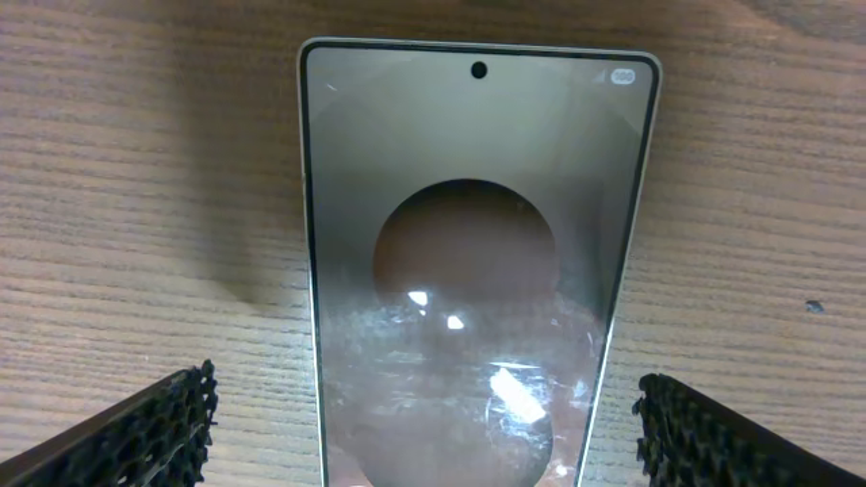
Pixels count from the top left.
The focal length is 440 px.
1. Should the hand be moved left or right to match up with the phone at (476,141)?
Right.
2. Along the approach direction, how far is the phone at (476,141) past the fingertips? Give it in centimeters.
2.8 cm.
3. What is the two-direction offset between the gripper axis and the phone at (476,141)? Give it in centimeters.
Right by 1.0 cm, up by 4.9 cm.
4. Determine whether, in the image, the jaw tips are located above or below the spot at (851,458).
Above.
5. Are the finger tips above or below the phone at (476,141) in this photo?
Below.
